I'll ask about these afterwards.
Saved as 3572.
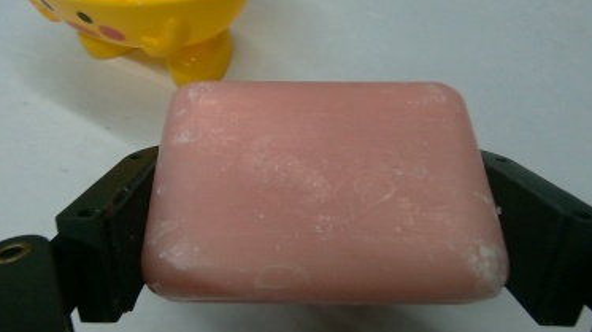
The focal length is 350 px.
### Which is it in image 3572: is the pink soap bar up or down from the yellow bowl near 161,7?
down

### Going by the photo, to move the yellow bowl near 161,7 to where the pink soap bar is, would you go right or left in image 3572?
right

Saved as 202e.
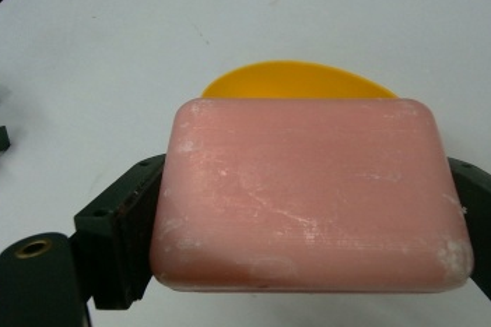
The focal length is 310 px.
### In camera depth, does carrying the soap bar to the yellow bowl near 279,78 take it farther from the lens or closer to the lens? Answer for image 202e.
farther

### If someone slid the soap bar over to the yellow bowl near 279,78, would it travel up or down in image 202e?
up

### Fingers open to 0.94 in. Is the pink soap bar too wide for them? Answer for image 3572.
yes

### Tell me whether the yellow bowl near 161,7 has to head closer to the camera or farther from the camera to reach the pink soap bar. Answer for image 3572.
closer

